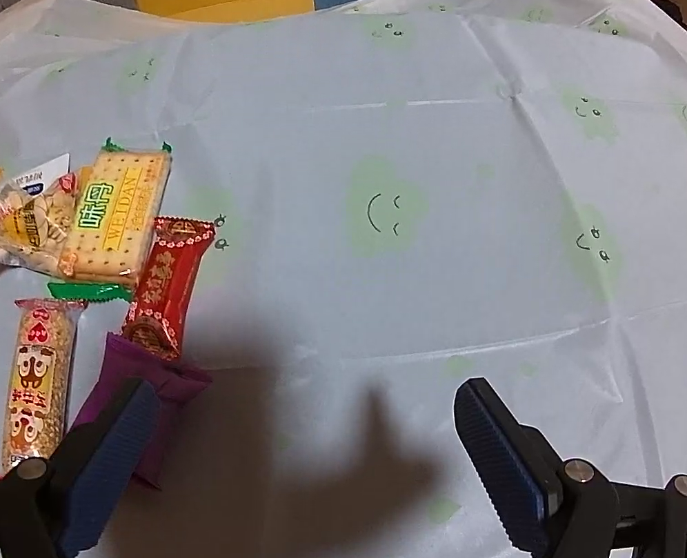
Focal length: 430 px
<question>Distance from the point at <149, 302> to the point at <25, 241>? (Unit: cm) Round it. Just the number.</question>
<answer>10</answer>
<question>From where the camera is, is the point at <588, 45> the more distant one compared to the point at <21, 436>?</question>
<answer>Yes</answer>
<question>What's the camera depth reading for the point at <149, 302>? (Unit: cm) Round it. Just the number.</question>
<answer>19</answer>
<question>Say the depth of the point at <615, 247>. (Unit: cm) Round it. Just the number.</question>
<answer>21</answer>
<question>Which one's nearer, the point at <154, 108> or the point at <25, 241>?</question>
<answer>point at <25, 241></answer>
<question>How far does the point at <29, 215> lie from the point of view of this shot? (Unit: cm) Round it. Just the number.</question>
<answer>20</answer>
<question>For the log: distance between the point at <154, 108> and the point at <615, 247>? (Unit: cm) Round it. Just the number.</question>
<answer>32</answer>
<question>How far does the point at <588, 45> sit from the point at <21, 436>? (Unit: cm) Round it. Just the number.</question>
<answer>50</answer>
